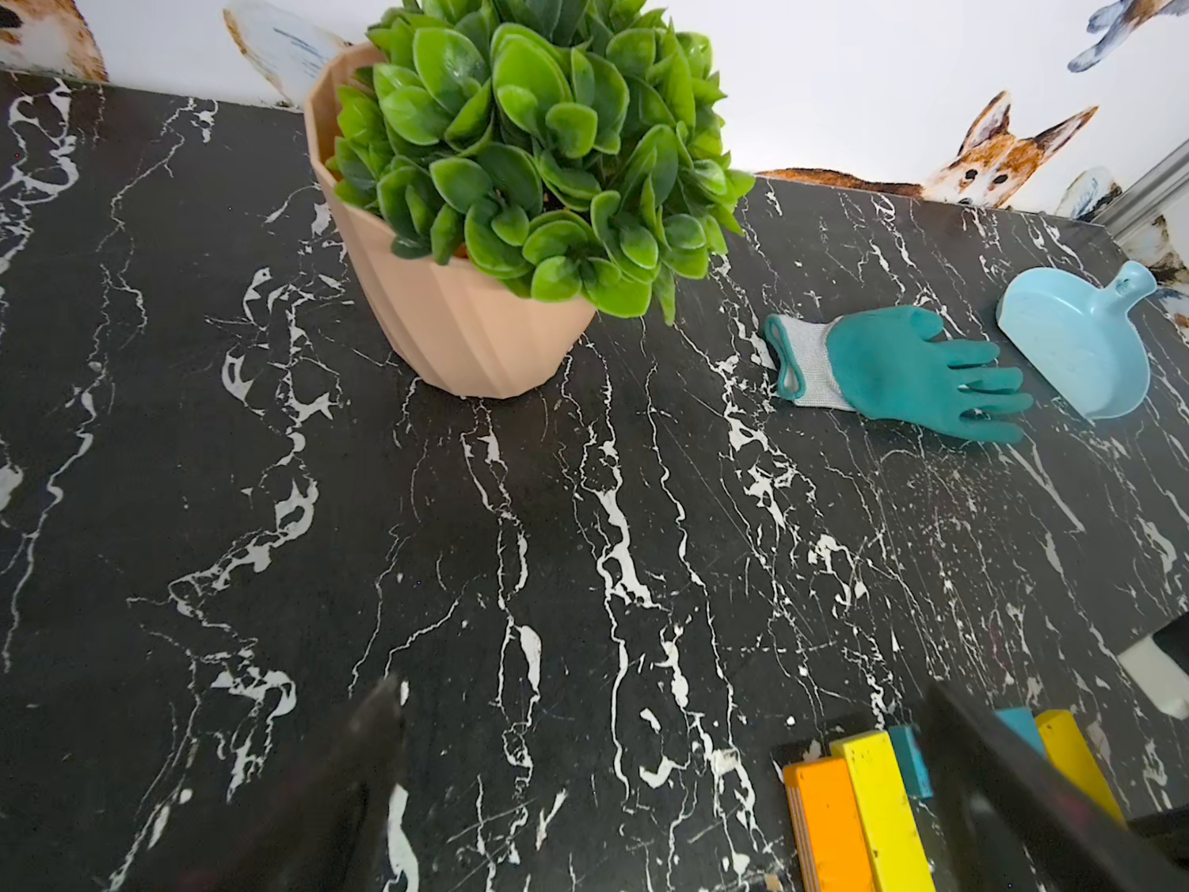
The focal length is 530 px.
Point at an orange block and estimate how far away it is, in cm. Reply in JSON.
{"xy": [819, 788], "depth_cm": 24.8}
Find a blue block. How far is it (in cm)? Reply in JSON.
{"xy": [903, 735], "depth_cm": 27.3}
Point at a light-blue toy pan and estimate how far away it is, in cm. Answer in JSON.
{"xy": [1067, 326], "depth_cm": 51.8}
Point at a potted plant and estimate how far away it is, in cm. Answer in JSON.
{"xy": [523, 168], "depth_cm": 16.6}
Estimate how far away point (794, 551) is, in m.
0.315
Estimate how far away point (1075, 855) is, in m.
0.066
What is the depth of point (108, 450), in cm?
23.1
